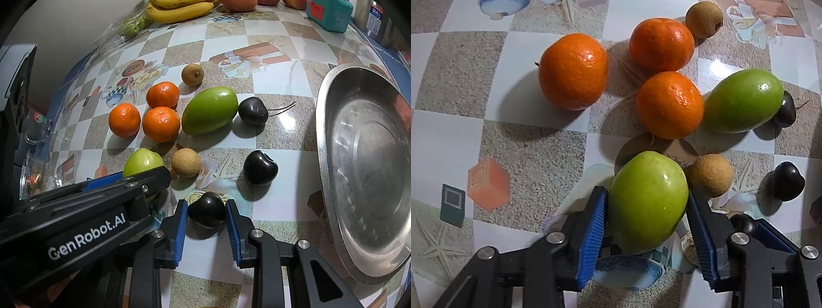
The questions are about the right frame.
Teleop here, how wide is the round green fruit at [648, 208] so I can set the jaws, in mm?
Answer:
Around 38 mm across.
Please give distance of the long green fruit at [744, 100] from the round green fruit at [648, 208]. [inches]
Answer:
They're about 3.1 in apart.
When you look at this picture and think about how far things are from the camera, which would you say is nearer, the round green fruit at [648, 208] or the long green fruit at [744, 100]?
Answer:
The nearer one is the round green fruit.
